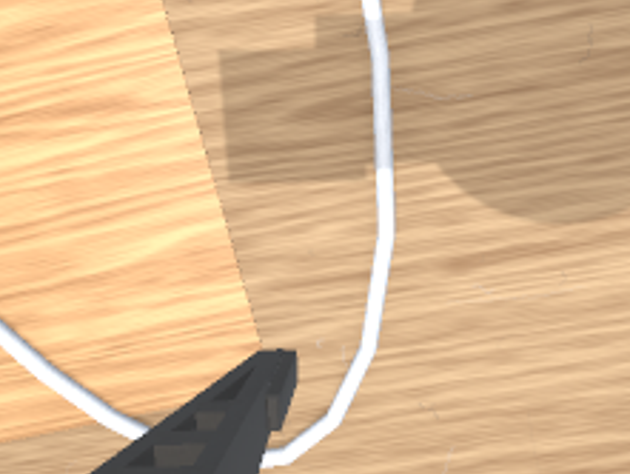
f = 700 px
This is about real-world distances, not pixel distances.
Q1. Checking: how far is the point at (x=511, y=1) from the point at (x=494, y=61)?
A1. approx. 0.8in

Q2. Checking: how far is the point at (x=332, y=404) from the point at (x=545, y=52)?
A2. approx. 5.5in

Q3. Tell me the distance between the camera and the point at (x=545, y=52).
A3. approx. 8.1in

Q4. Which object has the greater depth, the point at (x=511, y=1) or the point at (x=332, y=404)?
A4. the point at (x=332, y=404)

